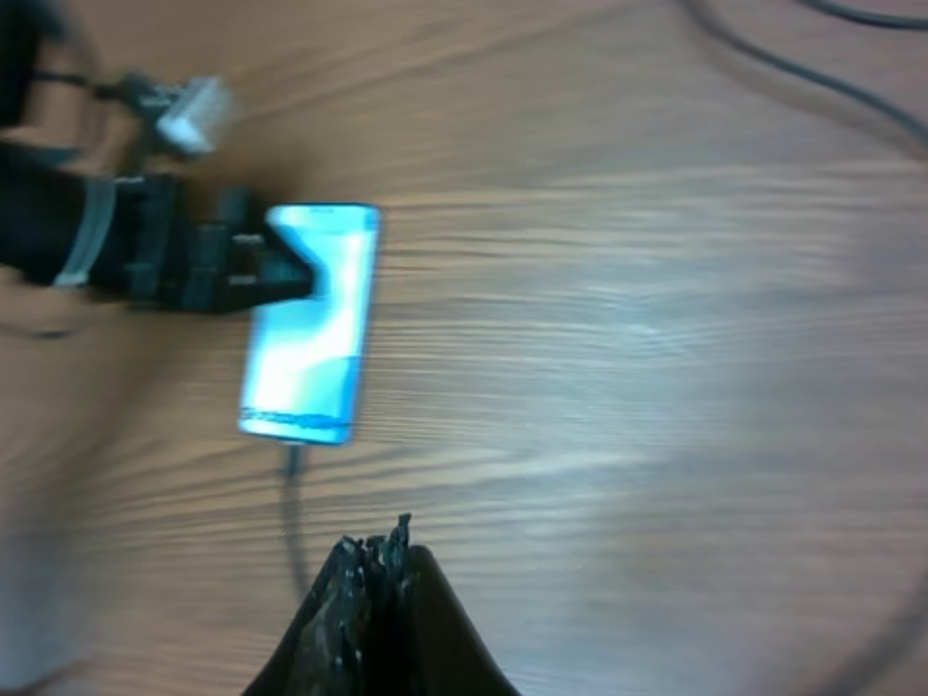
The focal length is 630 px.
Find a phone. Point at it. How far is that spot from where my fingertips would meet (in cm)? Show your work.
Where the fingertips would meet: at (394, 575), depth ≈ 9.5 cm
Phone: at (310, 331), depth ≈ 41.0 cm
Forward = object depth − fingertip depth = 41.0 − 9.5 = 31.5 cm
Right of the fingertips ≈ -5.6 cm
Down from the fingertips ≈ -4.3 cm
Total distance = √(forward² + right² + down²) = √(31.5² + (-5.6)² + (-4.3)²) = 32.3 cm
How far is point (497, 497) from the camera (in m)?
0.365
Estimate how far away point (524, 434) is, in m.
0.366
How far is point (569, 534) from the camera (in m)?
0.350
